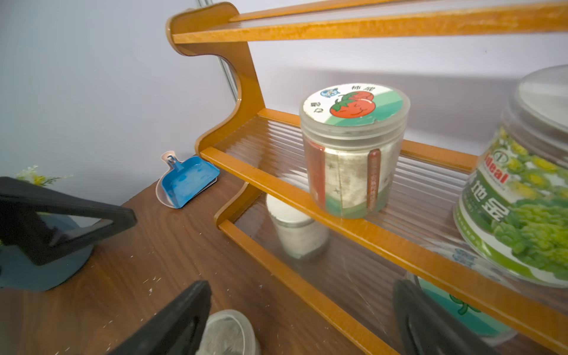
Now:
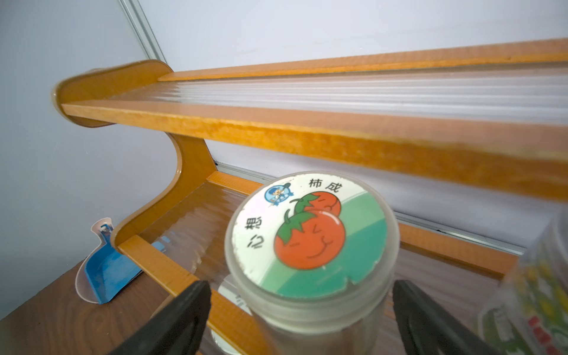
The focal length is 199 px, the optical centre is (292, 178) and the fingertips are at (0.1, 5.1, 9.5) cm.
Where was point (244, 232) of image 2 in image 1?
[310, 107]
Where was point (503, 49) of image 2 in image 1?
out of view
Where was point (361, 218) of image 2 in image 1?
[386, 100]
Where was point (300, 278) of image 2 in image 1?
[347, 120]
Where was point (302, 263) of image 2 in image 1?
[348, 116]
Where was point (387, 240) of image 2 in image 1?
[402, 107]
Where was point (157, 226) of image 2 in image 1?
[224, 142]
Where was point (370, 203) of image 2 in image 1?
[394, 94]
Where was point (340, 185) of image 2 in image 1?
[373, 88]
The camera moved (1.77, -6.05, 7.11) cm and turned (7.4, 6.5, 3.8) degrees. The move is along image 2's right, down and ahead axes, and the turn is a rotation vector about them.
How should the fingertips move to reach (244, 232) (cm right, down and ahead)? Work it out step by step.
Match in image 1: (310, 107)
Lens distortion: small, but non-square pixels can throw off triangulation
Depth ≈ 10.6 cm
Right of the camera ≈ -2.6 cm
Down from the camera ≈ 2.7 cm
Offset = (right, down, depth) - fingertips = (-2.6, 2.7, 10.6) - (0.1, 5.1, 9.5) = (-2.7, -2.4, 1.1) cm
Between the fingers? no
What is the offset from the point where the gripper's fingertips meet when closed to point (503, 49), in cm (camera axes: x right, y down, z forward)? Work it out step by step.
Match in image 1: out of view, so can't triangulate
Depth ≈ 10.1 cm
Right of the camera ≈ 10.8 cm
Down from the camera ≈ -6.2 cm
Offset = (right, down, depth) - fingertips = (10.8, -6.2, 10.1) - (0.1, 5.1, 9.5) = (10.7, -11.3, 0.6) cm
Between the fingers? no
